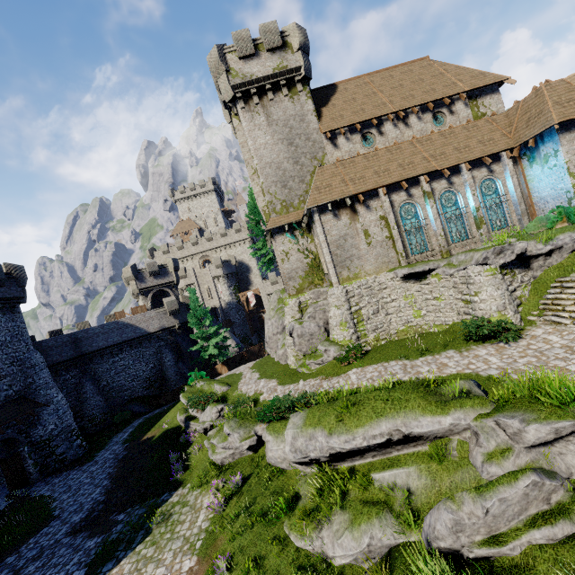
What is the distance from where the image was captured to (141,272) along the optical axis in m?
38.6

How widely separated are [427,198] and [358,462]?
1717 centimetres

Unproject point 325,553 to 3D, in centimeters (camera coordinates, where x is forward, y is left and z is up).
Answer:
(879, -117, -814)

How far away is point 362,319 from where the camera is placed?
19.2m

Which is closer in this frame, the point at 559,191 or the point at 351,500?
the point at 351,500

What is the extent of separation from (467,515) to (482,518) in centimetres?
27

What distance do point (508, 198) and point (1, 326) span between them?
39401mm

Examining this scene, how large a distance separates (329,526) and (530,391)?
23.7 feet

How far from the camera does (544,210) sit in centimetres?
1955

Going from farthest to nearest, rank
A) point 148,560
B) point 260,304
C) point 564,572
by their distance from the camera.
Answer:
point 260,304 → point 148,560 → point 564,572

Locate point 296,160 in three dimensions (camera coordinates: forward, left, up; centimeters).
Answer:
(2294, -75, 1014)

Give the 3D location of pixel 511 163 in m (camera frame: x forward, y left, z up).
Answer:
(19.88, -15.50, 8.60)

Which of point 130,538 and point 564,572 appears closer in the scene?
point 564,572

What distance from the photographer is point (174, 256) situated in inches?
2277

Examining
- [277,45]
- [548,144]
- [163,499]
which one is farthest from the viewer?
[277,45]

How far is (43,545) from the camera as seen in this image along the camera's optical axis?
14.1 metres

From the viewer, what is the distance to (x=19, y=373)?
2300 cm

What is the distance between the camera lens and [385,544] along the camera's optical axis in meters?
7.70

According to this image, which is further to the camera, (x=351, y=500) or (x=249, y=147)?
(x=249, y=147)

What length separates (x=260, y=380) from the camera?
21453 mm

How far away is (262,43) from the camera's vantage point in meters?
22.2

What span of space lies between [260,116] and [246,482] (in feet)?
80.2

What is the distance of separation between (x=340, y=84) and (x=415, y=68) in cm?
660
